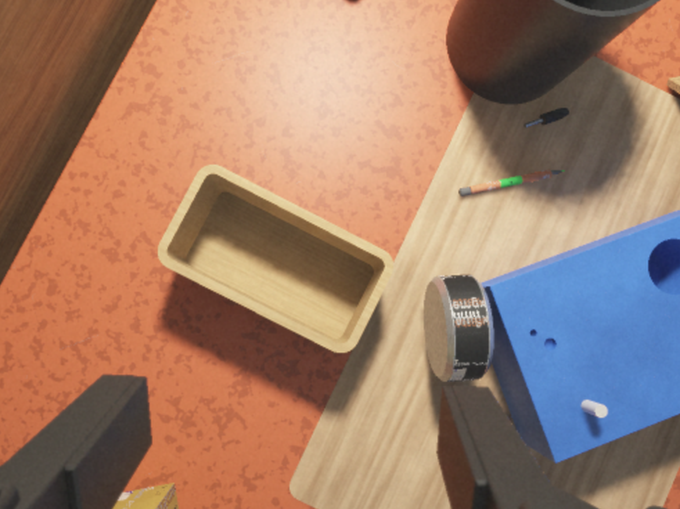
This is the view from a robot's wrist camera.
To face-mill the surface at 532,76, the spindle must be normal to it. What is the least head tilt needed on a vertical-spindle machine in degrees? 88
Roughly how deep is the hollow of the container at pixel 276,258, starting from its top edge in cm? 6.5
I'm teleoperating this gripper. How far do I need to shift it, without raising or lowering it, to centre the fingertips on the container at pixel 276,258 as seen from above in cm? 6.1
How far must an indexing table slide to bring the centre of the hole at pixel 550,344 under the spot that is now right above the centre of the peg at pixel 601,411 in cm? 5.5
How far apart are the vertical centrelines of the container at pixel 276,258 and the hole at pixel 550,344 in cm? 22.0
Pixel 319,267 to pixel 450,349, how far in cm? 13.7
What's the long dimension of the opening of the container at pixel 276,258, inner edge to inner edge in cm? 15.1
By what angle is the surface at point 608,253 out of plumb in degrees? 90
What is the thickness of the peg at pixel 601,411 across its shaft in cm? 0.9
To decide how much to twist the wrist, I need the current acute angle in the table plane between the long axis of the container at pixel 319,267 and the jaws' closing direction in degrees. 25
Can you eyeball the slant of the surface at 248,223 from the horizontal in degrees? 0
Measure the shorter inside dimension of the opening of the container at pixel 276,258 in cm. 7.2
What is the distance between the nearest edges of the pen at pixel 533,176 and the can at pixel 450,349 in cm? 7.9
